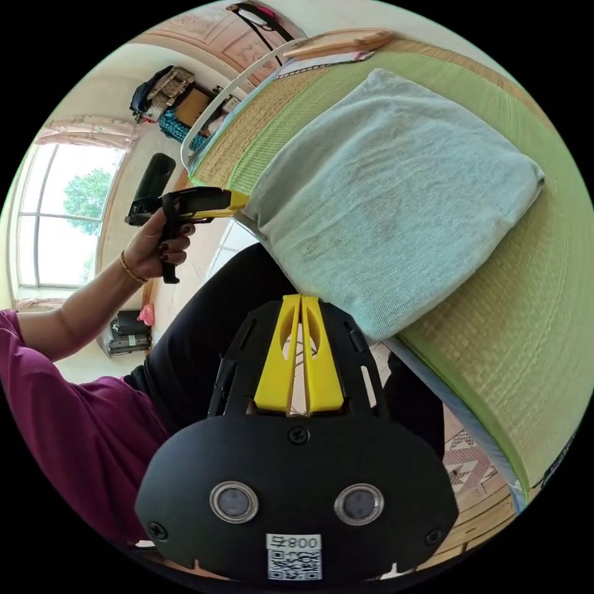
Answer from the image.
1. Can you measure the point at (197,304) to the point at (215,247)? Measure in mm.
1387
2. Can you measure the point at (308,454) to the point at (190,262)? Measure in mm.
2115
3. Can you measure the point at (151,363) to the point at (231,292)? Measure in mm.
245
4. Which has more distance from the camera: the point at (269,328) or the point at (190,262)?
point at (190,262)
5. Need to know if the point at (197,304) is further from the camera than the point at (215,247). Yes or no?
no
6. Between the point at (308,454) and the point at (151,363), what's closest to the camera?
point at (308,454)
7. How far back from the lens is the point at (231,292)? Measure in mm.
280
